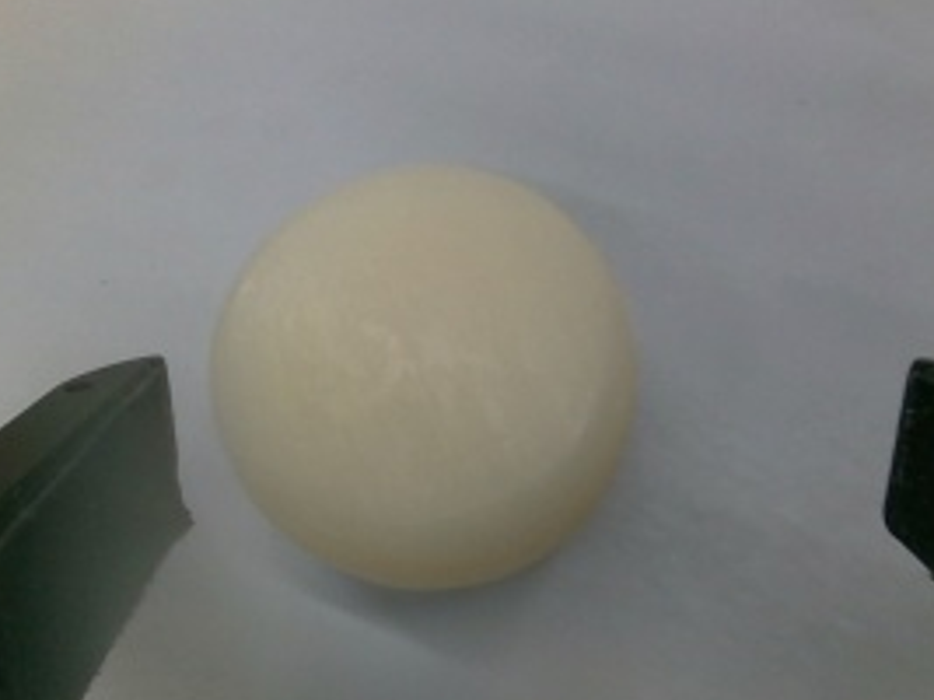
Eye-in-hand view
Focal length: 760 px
> Is the white ball more than 10 centimetres wide, edge to edge? Answer in JSON.
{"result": false}
> What's the z-distance of the white ball from the camera? In cm, please. Answer in JSON.
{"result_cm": 11.0}
